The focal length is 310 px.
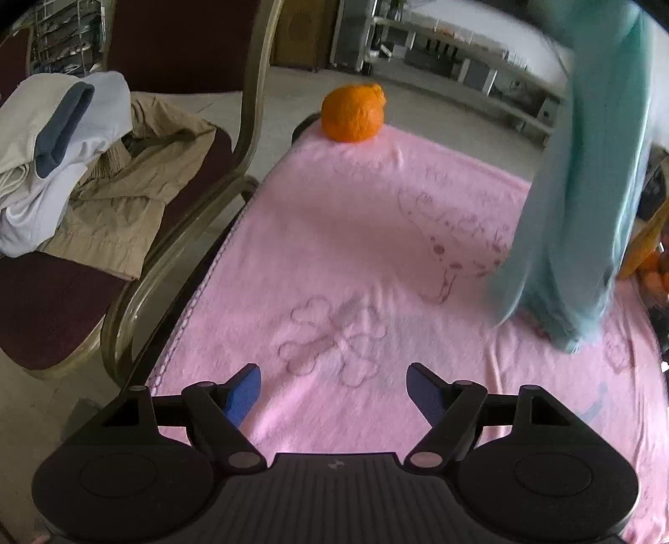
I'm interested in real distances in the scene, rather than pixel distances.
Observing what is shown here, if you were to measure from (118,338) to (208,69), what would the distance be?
36.7 centimetres

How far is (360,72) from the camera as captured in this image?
5.951ft

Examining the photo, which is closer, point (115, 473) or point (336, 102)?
point (115, 473)

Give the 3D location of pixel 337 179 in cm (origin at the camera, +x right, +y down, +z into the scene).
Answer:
(-0.1, -14.9, 38.2)

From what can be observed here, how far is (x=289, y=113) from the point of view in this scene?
132.3cm

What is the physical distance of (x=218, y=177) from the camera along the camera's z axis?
333 mm

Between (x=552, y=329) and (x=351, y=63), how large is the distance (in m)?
2.241

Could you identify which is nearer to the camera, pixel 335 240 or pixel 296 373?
pixel 296 373

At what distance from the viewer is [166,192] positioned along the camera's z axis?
9.74 inches

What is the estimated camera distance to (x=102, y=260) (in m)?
0.199

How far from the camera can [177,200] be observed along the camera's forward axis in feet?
0.877

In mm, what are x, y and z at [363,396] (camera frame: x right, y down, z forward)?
(19, 78, 233)

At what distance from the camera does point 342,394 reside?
0.231 metres

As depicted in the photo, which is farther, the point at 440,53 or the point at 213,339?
the point at 440,53

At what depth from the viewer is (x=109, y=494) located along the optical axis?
1.53 inches

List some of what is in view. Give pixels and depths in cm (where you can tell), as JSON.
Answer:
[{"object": "orange fruit", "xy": [353, 113], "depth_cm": 38.6}, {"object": "chair", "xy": [247, 138], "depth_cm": 37.6}, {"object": "teal garment", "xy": [581, 201]}, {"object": "pink blanket", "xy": [335, 234], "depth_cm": 32.4}]

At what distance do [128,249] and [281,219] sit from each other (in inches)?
6.45

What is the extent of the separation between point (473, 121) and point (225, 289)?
2.093 m
